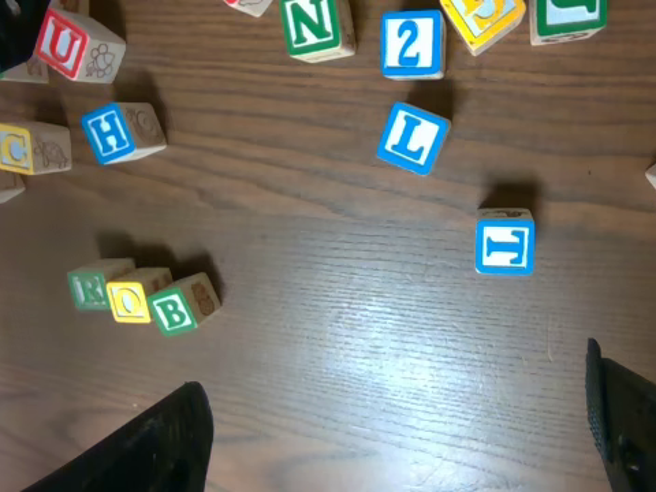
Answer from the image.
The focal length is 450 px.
Where do I need to move, side to side and up and down, to be pointing at the yellow block at (x=12, y=138) in cm? Round it.
=> 24 to the left, 2 up
Where do I need to move, side to side and up and down, to be pointing at the blue block at (x=417, y=129) in cm? Round it.
=> 2 to the right, 3 up
what's the side-to-side gap from the fingers to the cube at (x=504, y=224)
Report lengths in cm. Round it.
=> 6 to the right
